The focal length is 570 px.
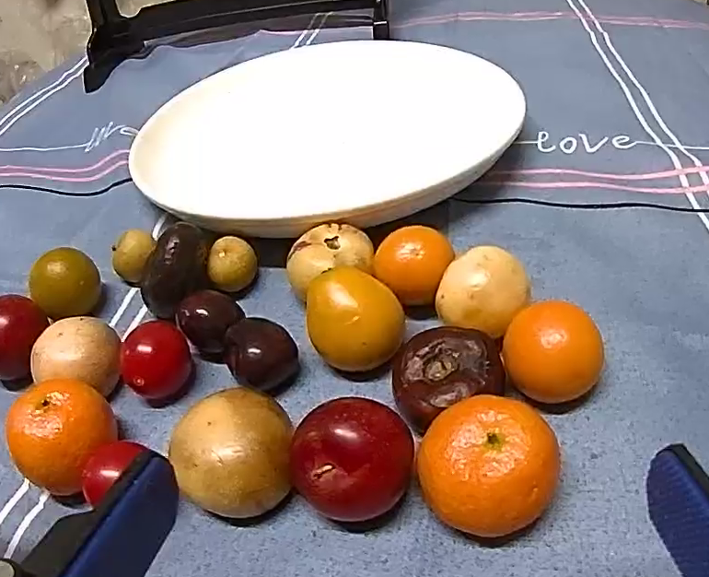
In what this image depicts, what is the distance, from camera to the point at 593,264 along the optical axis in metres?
0.25

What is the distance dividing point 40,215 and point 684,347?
15.93 inches

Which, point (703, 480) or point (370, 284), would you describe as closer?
point (703, 480)

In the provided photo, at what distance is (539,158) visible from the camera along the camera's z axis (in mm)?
331

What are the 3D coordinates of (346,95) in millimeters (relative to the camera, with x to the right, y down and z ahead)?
(-8, -148, 420)

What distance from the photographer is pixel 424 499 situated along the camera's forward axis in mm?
166

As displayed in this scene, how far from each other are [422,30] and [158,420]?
19.16 inches

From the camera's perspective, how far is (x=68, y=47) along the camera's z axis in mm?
1319

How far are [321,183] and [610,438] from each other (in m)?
0.22

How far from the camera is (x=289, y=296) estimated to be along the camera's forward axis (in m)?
0.27

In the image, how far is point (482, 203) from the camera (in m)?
0.30

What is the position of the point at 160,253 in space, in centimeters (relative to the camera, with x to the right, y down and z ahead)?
(-9.0, -1.6, 25.1)

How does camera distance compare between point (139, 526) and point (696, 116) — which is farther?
point (696, 116)

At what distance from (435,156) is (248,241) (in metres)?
0.13

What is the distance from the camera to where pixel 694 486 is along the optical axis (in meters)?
0.08

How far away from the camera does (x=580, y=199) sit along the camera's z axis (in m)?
0.29

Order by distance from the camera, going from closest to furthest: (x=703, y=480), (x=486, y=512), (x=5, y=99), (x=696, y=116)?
(x=703, y=480)
(x=486, y=512)
(x=696, y=116)
(x=5, y=99)

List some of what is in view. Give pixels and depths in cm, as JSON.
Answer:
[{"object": "red plum", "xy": [351, 460], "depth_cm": 16.2}, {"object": "tan round fruit", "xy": [231, 453], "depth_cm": 17.0}, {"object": "orange mandarin", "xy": [489, 466], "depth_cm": 15.3}]
